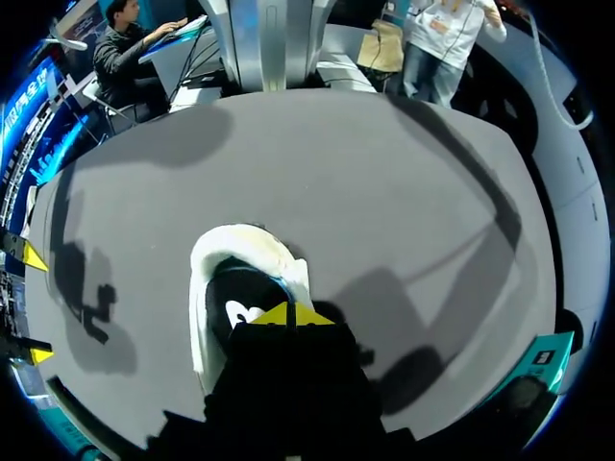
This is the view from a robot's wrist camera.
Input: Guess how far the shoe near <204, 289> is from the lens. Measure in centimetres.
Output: 10.8 cm
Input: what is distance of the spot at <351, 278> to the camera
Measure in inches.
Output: 8.0 in
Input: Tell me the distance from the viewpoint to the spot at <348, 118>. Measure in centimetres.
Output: 27.6 cm
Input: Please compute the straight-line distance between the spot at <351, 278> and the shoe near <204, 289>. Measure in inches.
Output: 5.8 in
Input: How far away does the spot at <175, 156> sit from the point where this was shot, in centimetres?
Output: 24.0 cm
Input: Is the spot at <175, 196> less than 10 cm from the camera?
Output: no
